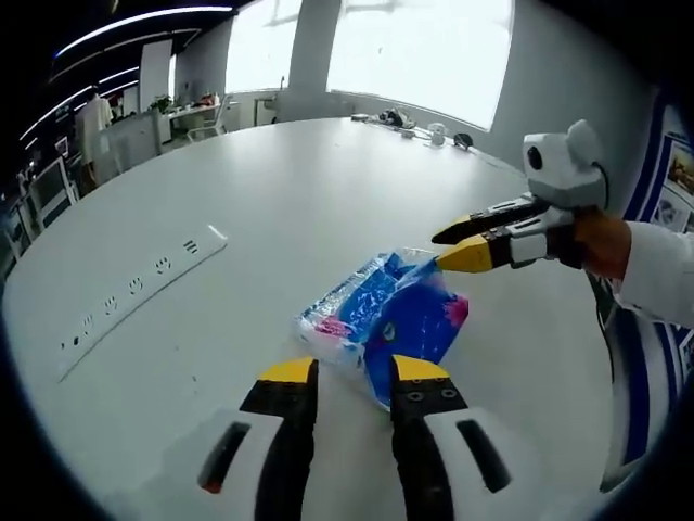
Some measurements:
the white tabletop at pixel (x=271, y=206) camera distance = 11.8 inches
measured depth of the blue plastic packet at pixel (x=385, y=315) = 6.3 inches
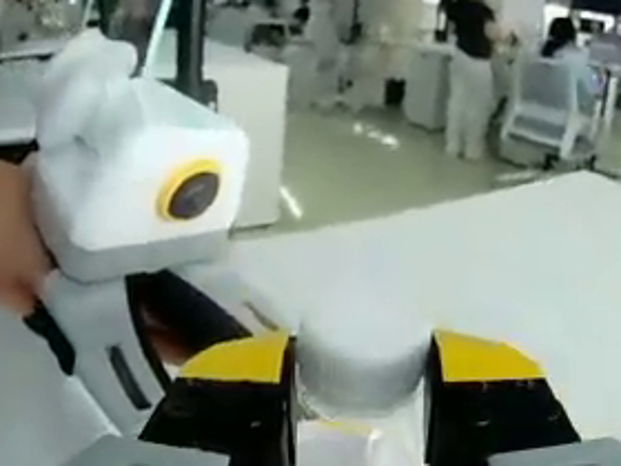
point (x=331, y=143) camera distance = 137.7 inches
measured depth of point (x=85, y=242) = 5.5 inches
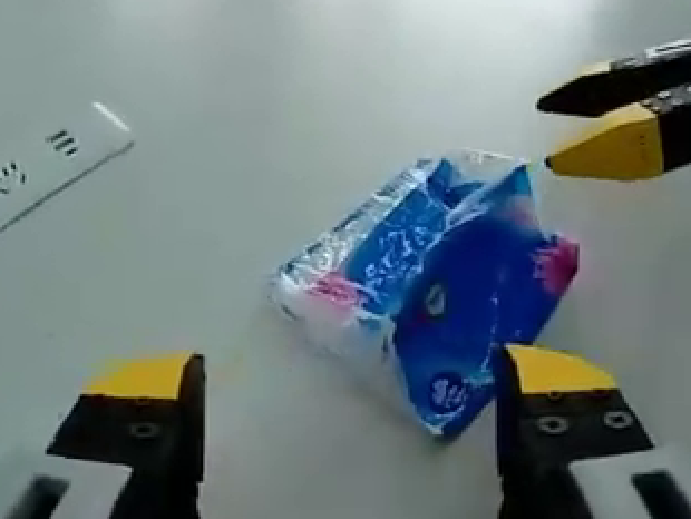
point (x=148, y=206) camera distance = 9.1 inches
measured depth of the tissue pack at pixel (x=431, y=286) = 7.9 inches
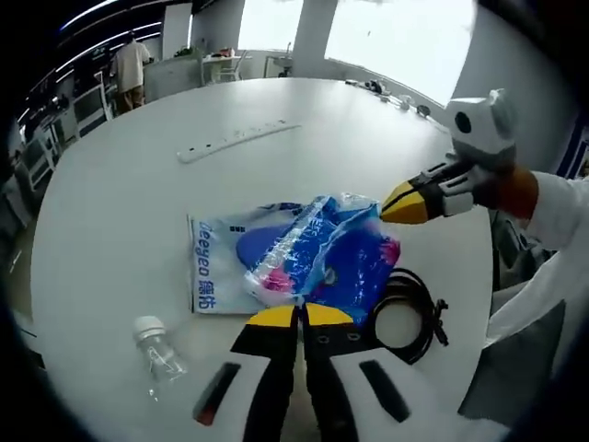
the blue packet at pixel (x=324, y=261) camera distance = 5.9 inches
measured depth of the white power strip at pixel (x=236, y=142) = 13.5 inches
